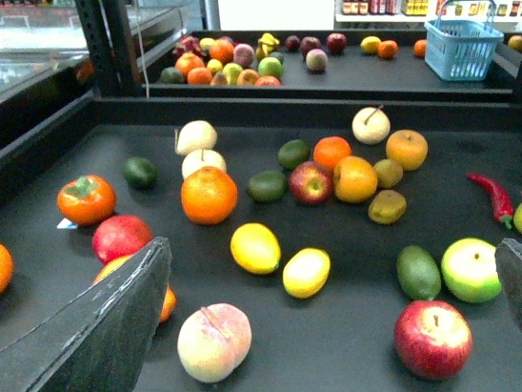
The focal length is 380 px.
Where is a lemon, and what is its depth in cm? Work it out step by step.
Position in the image: (308, 272)
Endpoints: (306, 248), (306, 298)
Size in the image = 298 - 248 = 50 px
Actual size ≈ 7.0 cm
Depth = focal length * actual size / size in the image = 380 * 7.0 / 50 = 53.2 cm
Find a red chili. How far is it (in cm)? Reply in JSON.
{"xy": [494, 194], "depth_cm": 72.7}
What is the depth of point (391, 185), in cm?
75.2
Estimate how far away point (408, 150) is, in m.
0.801
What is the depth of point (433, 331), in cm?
40.9
